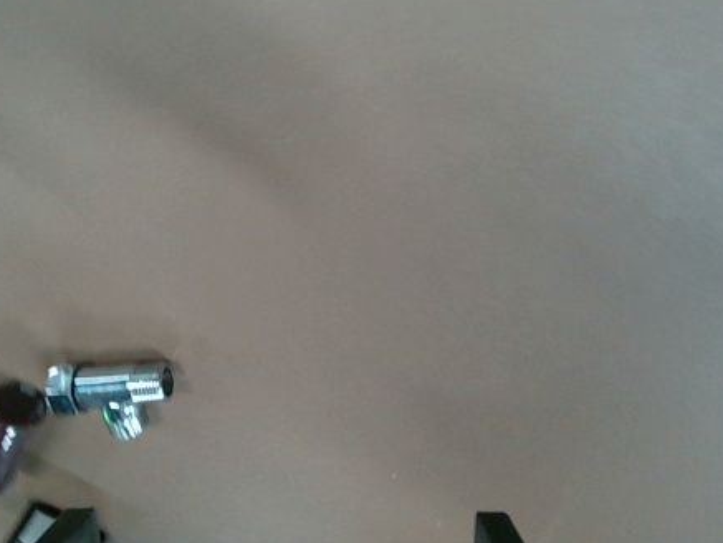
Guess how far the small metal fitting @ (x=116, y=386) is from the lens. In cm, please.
The estimated depth of the small metal fitting @ (x=116, y=386) from the camera is 29.8 cm.
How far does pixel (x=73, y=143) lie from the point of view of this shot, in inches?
Looking through the camera, pixel (x=73, y=143) is about 10.3 in away.
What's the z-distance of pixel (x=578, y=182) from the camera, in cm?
From where the picture was taken, pixel (x=578, y=182) is about 25.6 cm away.
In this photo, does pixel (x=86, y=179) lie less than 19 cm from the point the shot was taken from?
no
